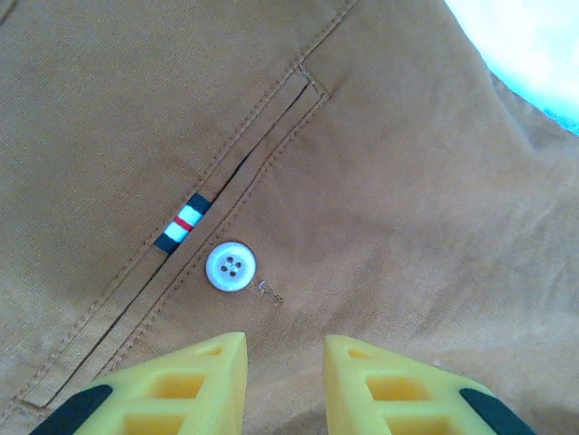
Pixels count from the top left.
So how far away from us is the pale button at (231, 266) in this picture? Approx. 14.8 centimetres
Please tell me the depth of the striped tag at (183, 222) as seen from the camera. Approx. 14.3 centimetres
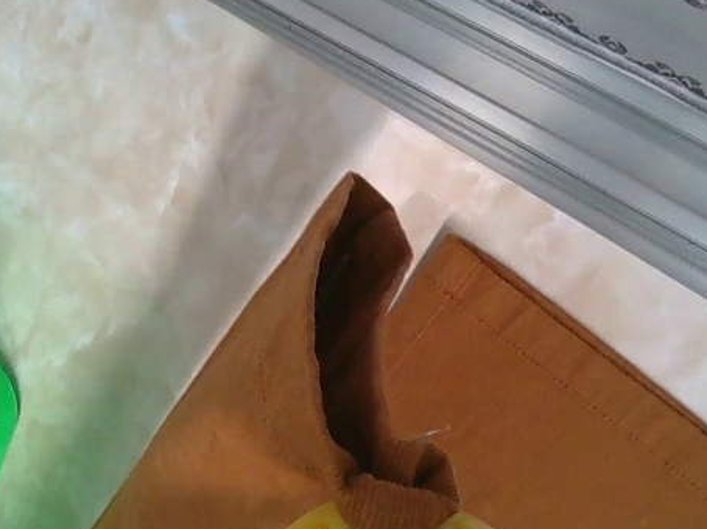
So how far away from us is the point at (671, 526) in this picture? Approx. 22.9 centimetres
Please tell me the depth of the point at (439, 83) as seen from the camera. Approx. 26.4 centimetres
